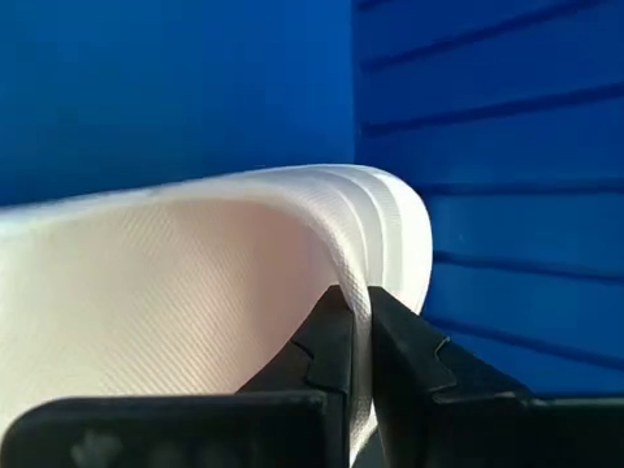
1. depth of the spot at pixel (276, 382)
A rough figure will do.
About 6 centimetres.
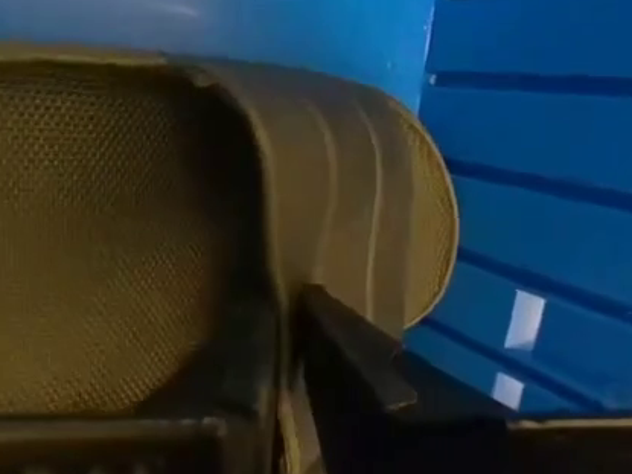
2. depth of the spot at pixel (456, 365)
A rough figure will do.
About 18 centimetres.
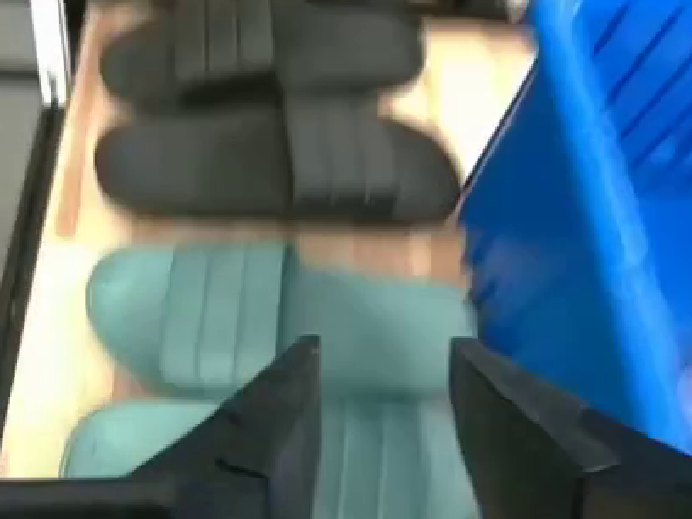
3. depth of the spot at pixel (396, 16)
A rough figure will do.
About 52 centimetres.
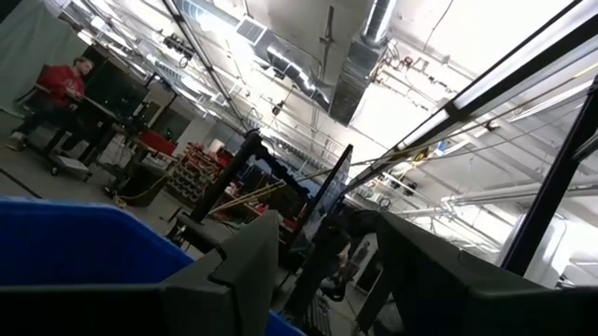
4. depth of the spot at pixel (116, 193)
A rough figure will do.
About 346 centimetres.
